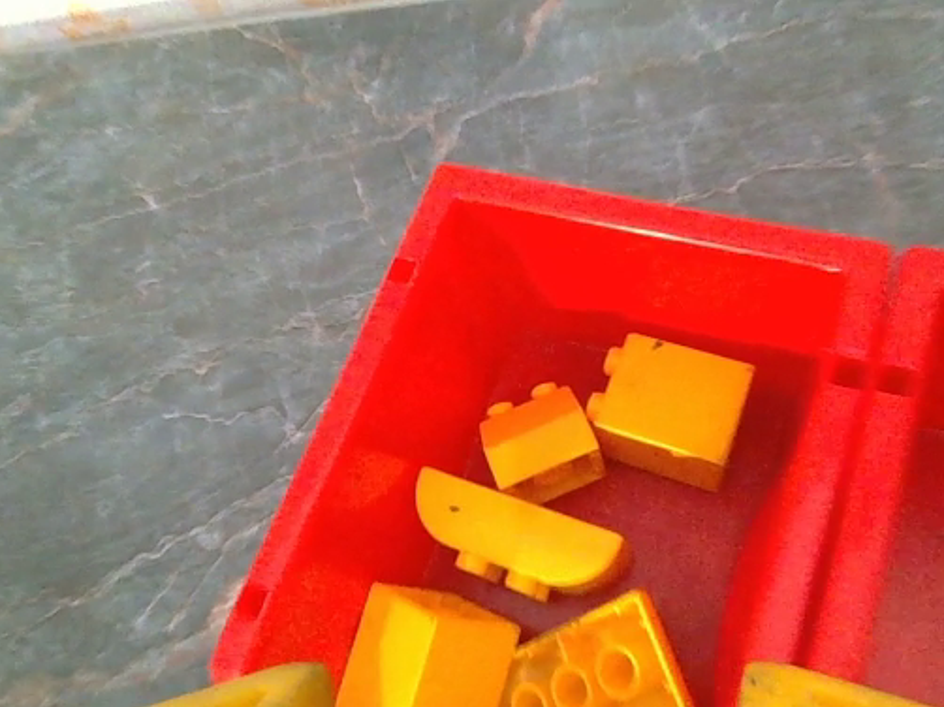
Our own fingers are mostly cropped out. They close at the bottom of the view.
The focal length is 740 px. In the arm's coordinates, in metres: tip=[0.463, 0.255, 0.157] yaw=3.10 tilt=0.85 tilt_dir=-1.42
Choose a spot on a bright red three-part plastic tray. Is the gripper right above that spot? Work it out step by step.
Bright red three-part plastic tray: pixel (649, 251)
Going straight down, the gripper lands at: (623, 705)
Error right in the picture ≈ 0.015 m
Error up in the picture ≈ 0.109 m
Picture right, in the arm's axes = (cos(yaw), sin(yaw)) = (cos(3.10), sin(3.10)) = (-0.999, 0.042)
Picture up, in the arm's axes = (-sin(yaw), cos(yaw)) = (-0.042, -0.999)
Move = error right × picture right + error up × picture up = 0.015 × (-0.999, 0.042) + 0.109 × (-0.042, -0.999) = (-0.020, -0.108) m
Goal = tip + move = (0.463, 0.255) + (-0.020, -0.108) = (0.443, 0.147) m
Distance to move = √((-0.020)² + (-0.108)²) = 0.110 m
Lined up (within 0.02 m)? 0.110 ≥ 0.02, so no
